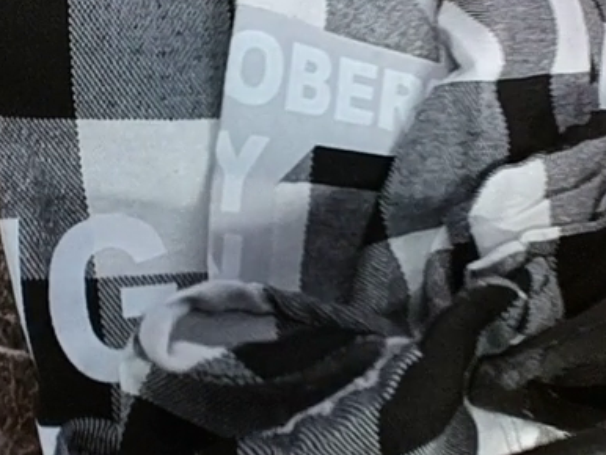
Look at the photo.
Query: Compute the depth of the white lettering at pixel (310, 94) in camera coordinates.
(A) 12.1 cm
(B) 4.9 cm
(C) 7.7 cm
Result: (A)
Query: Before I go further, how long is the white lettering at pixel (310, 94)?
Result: 1.6 cm
